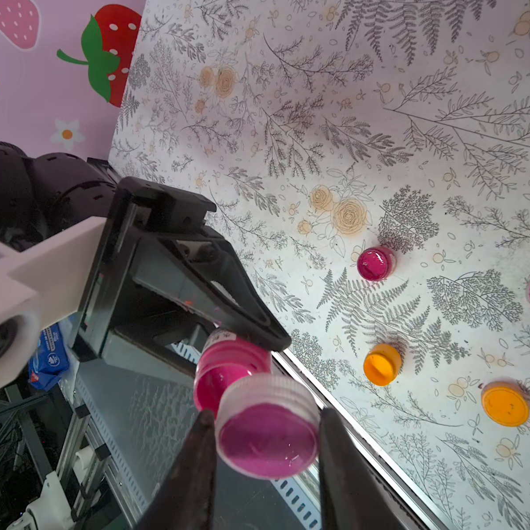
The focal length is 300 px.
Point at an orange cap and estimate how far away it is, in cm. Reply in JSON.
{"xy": [384, 361], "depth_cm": 29.8}
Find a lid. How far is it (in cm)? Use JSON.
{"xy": [269, 416], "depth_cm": 8.4}
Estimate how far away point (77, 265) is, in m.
0.145
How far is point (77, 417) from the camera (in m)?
0.749
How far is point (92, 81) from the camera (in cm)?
58.5
